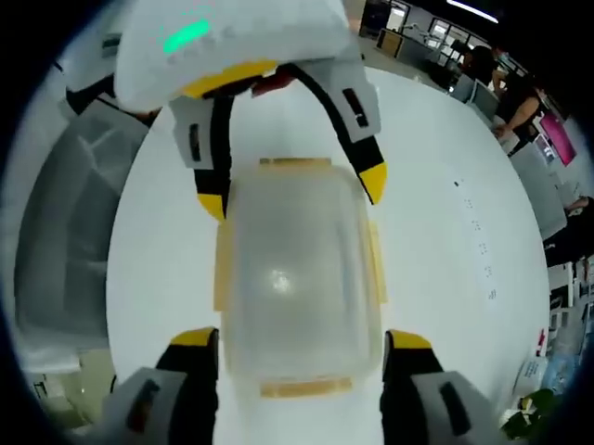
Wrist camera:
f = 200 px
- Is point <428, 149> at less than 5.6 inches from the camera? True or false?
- False.
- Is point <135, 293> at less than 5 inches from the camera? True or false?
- False.
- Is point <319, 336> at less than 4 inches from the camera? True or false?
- False.
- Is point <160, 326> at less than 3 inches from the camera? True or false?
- False.
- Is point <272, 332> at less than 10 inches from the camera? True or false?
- True.
